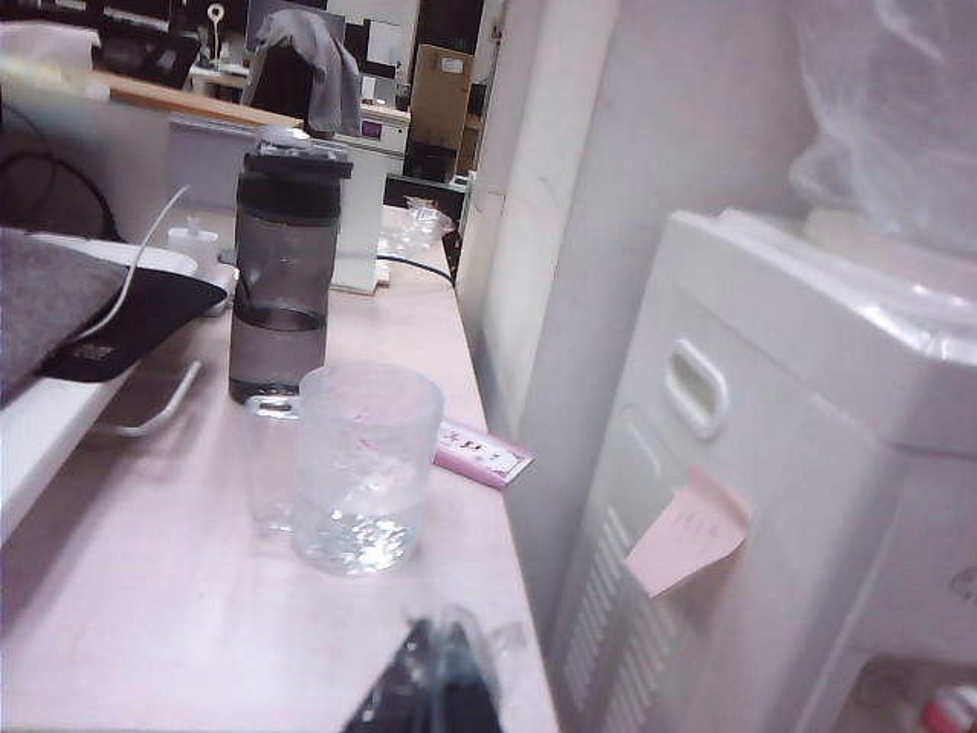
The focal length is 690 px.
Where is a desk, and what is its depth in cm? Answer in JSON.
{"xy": [185, 643], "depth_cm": 32.7}
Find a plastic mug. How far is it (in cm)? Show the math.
Position in the image: (364, 466)
Endpoints: (353, 575), (375, 364)
Apparent span = √((375 − 353)² + (575 − 364)²) = 212 px
Physical span ≈ 12.2 cm
Depth = focal length × physical span ÷ apparent span = 690 × 12.2 ÷ 212 = 39.7 cm
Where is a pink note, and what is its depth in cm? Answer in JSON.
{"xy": [687, 535], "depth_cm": 40.6}
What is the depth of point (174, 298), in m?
0.54
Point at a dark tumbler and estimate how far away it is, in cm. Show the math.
Position in the image: (287, 260)
Endpoints: (263, 396), (299, 138)
Apparent span = √((299 − 263)² + (396 − 138)²) = 260 px
Physical span ≈ 20.0 cm
Depth = focal length × physical span ÷ apparent span = 690 × 20.0 ÷ 260 = 53.1 cm
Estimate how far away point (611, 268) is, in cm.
54.3
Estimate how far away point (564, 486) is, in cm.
61.3
